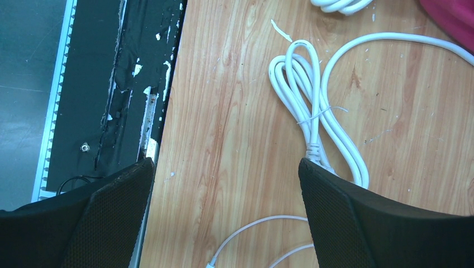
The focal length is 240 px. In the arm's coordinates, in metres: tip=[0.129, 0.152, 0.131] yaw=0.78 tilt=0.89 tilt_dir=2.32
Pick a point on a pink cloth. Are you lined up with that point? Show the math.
Pink cloth: pixel (451, 12)
Going straight down, the gripper lands at: (225, 152)
Offset right in the image ≈ 0.226 m
Offset up in the image ≈ 0.143 m
Image right, in the arm's axes = (cos(yaw), sin(yaw)) = (cos(0.78), sin(0.78)) = (0.711, 0.703)
Image up, in the arm's axes = (-sin(yaw), cos(yaw)) = (-0.703, 0.711)
Move = offset right × image right + offset up × image up = 0.226 × (0.711, 0.703) + 0.143 × (-0.703, 0.711) = (0.060, 0.261) m
New position = tip + move = (0.129, 0.152) + (0.060, 0.261) = (0.189, 0.413) m
Distance to move = √(0.060² + 0.261²) = 0.268 m
Lined up (within 0.02 m)? 0.268 ≥ 0.02, so no
